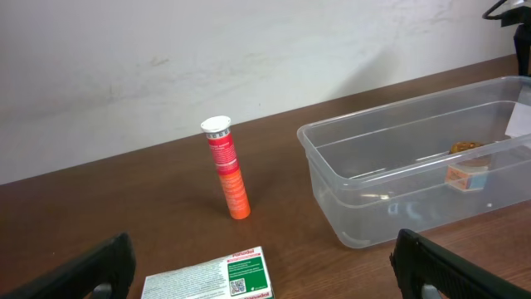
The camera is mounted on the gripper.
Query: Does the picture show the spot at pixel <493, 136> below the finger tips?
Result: No.
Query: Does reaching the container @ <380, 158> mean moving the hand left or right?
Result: Right, I think.
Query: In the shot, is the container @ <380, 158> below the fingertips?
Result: No.
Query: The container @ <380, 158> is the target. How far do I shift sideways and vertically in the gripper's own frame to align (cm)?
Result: It's 16 cm to the right and 11 cm down.
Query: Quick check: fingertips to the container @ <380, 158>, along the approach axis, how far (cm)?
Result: About 27 cm.
